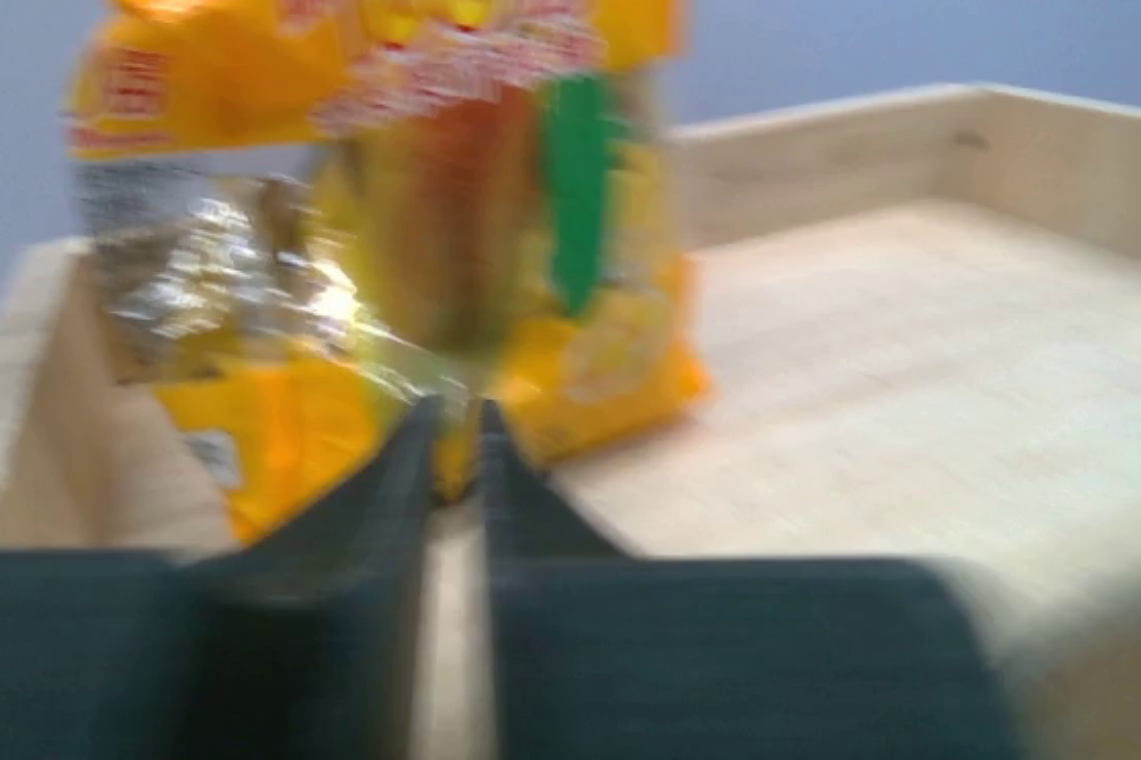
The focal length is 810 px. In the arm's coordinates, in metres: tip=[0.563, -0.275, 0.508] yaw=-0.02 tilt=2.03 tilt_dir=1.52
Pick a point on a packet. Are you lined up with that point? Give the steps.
Packet: at (369, 154)
Going straight down, the gripper lands at: (475, 626)
Gap right in the picture: about -0.013 m
Gap up in the picture: about 0.022 m
Picture right, in the arm's axes = (cos(yaw), sin(yaw)) = (cos(-0.02), sin(-0.02)) = (1.000, -0.020)
Picture up, in the arm's axes = (-sin(yaw), cos(yaw)) = (0.020, 1.000)
Move = gap right * picture right + gap up * picture up = -0.013 * (1.000, -0.020) + 0.022 * (0.020, 1.000) = (-0.013, 0.022) m
Target = tip + move = (0.563, -0.275) + (-0.013, 0.022) = (0.550, -0.253) m
Length of the move = sqrt((-0.013)^2 + 0.022^2) = 0.026 m
Lined up (within 0.02 m)? 0.026 >= 0.02, so no
